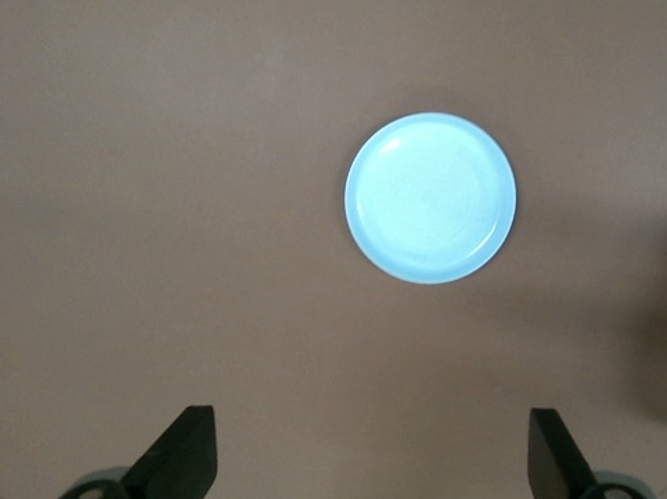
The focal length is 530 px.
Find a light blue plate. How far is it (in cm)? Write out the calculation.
Location: (430, 184)
Opposite edges: (345, 198), (515, 198)
Apparent size = 515 - 345 = 170 px
Real size ≈ 18.6 cm
Distance = focal length × real size / apparent size = 530 × 18.6 / 170 = 58.0 cm
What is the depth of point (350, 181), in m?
0.581
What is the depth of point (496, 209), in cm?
58.8
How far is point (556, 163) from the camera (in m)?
0.589
